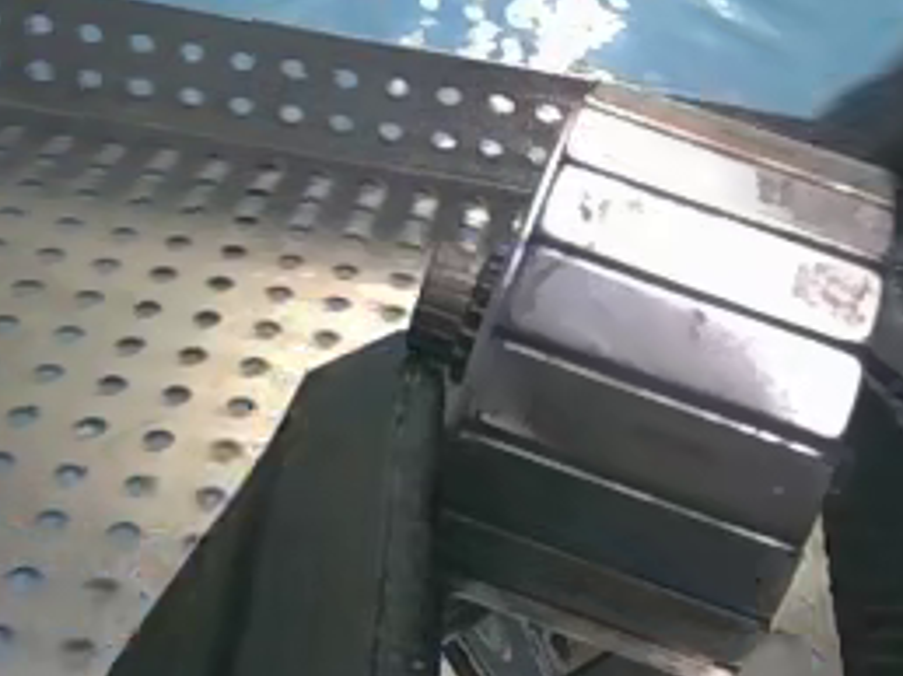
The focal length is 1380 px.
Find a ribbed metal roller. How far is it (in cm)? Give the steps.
Location: (666, 345)
Edge pixels: (459, 378), (821, 498)
Size in pixels = √((821 - 459)² + (498 - 378)²) = 381 px
Real size ≈ 2.4 cm
Distance from the camera = focal length × real size / size in pixels = 1380 × 2.4 / 381 = 8.7 cm
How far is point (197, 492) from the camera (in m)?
0.276
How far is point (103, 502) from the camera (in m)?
0.269
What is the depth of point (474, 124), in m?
0.389
